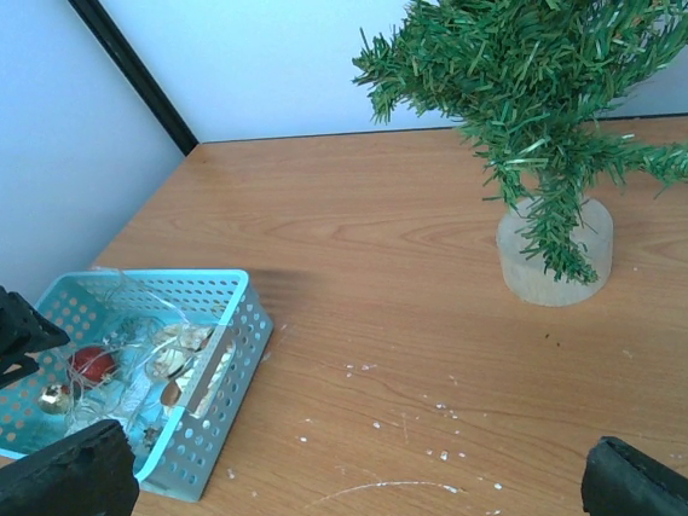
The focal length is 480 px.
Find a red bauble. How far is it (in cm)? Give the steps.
Position in the image: (92, 363)
Opposite edges: (79, 351), (108, 376)
Apparent size = sqrt((108 - 79)^2 + (376 - 351)^2) = 38 px
True size ≈ 4.4 cm
Depth = focal length * true size / apparent size = 480 * 4.4 / 38 = 55.6 cm
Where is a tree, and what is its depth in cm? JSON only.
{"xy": [527, 71], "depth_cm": 26.0}
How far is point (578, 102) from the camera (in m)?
0.31
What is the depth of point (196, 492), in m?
0.41
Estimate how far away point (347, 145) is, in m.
0.70
